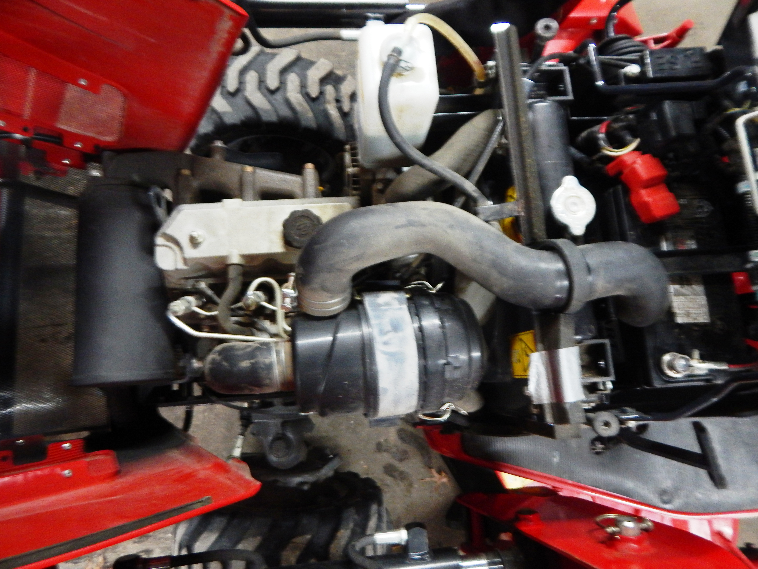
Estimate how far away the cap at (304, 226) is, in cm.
58.6
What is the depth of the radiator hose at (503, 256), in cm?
54.5
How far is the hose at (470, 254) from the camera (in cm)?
54.5
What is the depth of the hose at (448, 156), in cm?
61.0
